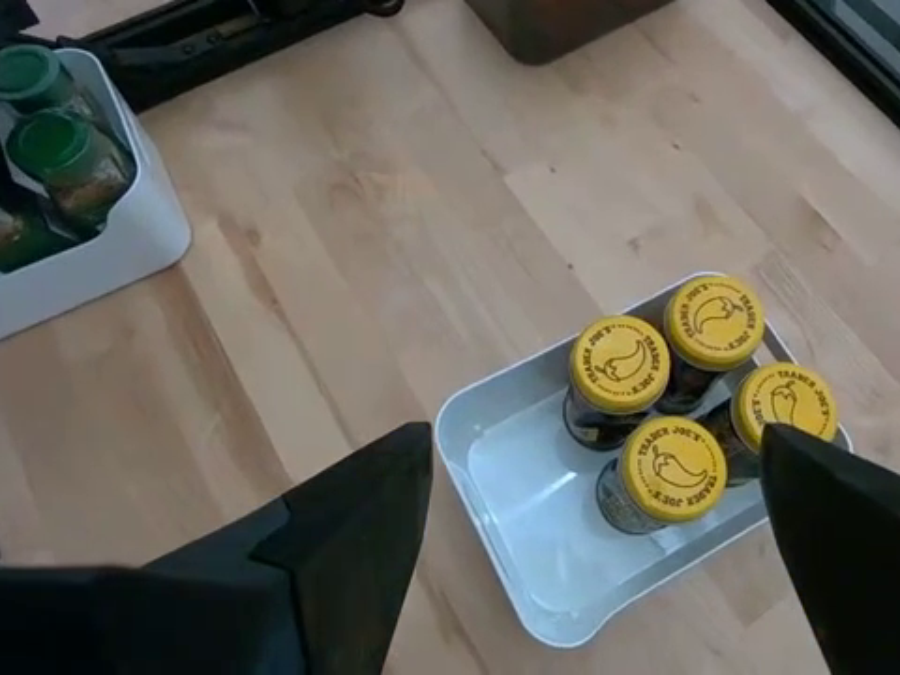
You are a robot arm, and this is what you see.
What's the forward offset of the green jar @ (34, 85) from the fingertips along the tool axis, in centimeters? Around 28.2 cm to go.
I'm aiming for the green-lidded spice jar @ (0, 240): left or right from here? left
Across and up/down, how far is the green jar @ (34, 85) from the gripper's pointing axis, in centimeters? It's 30.3 cm to the left and 7.3 cm up in the gripper's frame.
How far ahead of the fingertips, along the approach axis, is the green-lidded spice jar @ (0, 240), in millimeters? 254 mm more.
